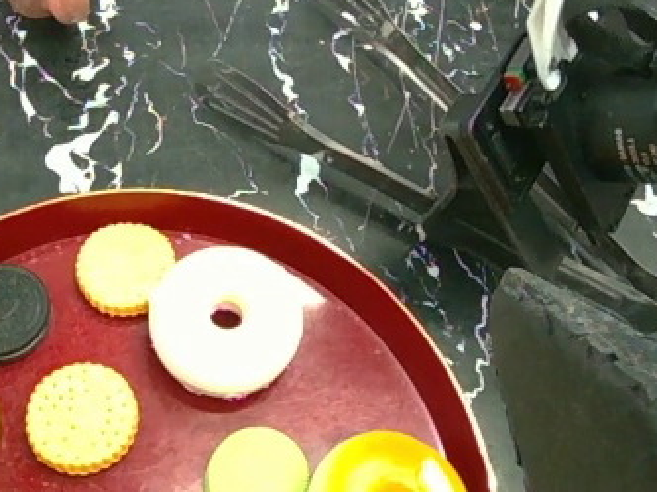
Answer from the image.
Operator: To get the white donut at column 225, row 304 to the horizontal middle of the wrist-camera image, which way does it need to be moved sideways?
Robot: right
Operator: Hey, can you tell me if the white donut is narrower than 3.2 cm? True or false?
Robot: false
